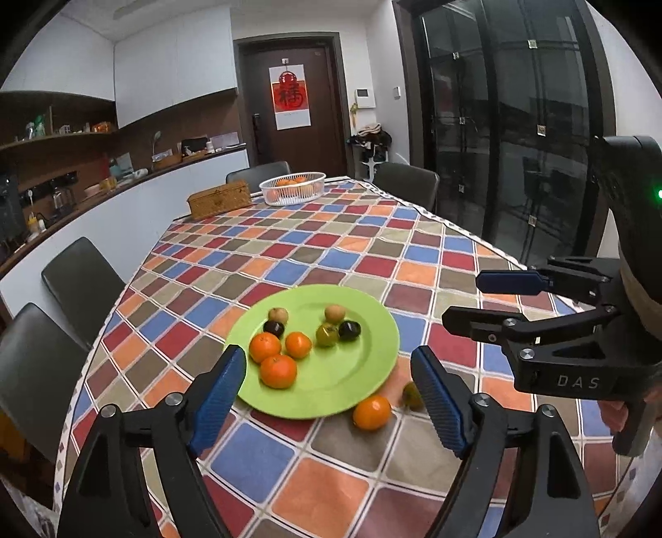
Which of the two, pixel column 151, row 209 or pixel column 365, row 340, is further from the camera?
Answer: pixel column 151, row 209
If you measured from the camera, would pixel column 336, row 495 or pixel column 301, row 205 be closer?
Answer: pixel column 336, row 495
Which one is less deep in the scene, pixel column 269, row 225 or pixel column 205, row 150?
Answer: pixel column 269, row 225
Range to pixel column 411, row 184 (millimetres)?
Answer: 784 millimeters
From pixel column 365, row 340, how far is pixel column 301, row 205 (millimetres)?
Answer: 665 millimeters
